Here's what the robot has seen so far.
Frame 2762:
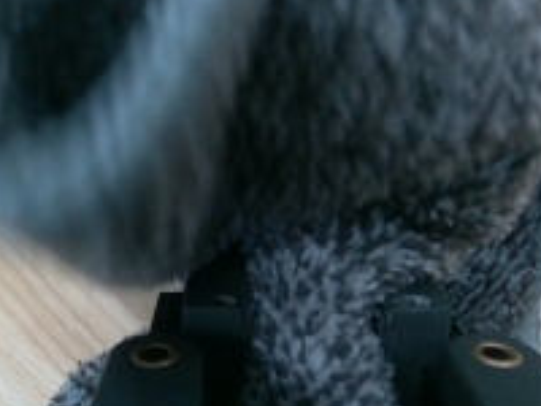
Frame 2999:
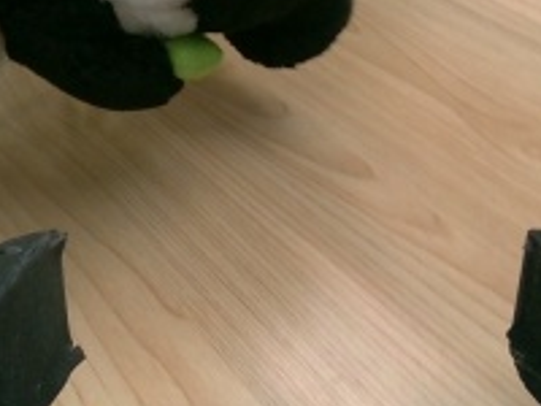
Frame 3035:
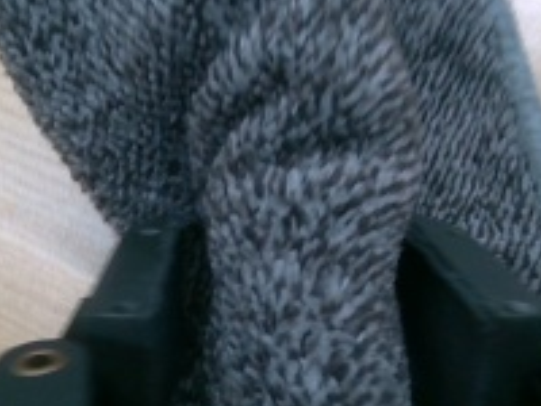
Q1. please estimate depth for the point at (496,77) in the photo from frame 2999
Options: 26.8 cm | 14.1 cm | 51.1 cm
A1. 26.8 cm

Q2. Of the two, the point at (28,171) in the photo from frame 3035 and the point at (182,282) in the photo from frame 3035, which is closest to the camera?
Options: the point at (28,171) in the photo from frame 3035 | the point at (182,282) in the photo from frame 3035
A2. the point at (182,282) in the photo from frame 3035

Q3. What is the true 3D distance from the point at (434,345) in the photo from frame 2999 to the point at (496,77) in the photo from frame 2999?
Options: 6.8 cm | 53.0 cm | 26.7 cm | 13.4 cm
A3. 13.4 cm

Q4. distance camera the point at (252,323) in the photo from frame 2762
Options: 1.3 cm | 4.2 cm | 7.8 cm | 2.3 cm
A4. 7.8 cm

